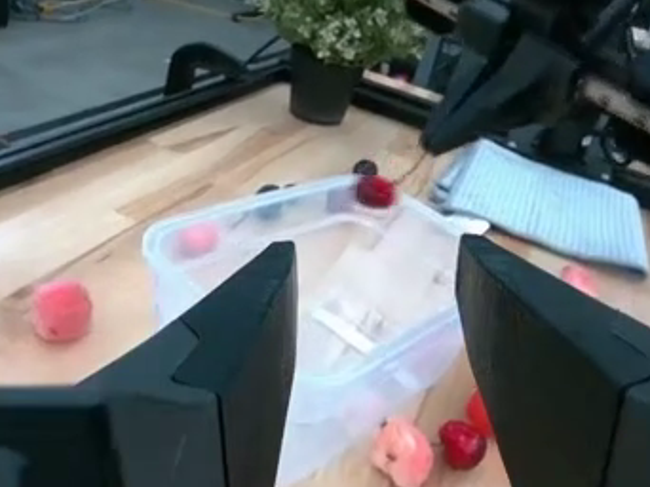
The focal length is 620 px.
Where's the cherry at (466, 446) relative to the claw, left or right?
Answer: Right.
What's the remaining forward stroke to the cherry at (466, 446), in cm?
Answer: About 13.4 centimeters.
